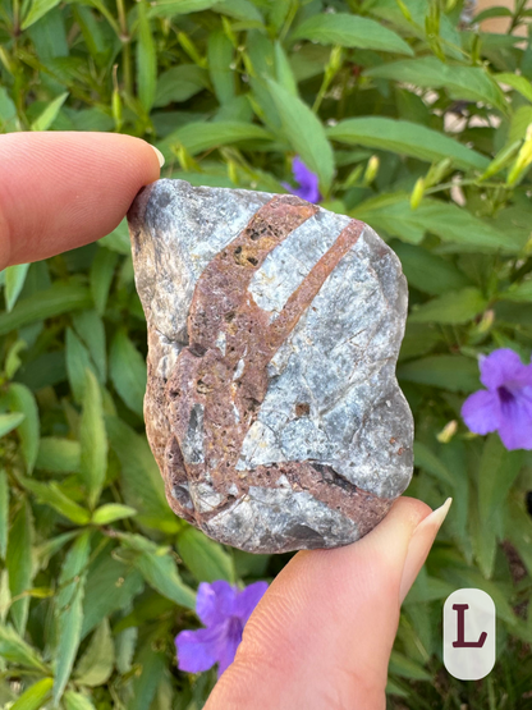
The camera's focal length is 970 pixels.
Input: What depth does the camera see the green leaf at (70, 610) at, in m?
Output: about 0.234 meters
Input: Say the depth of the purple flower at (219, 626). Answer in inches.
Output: about 9.6 inches
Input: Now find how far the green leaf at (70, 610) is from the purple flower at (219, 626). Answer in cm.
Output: about 3.7 centimeters
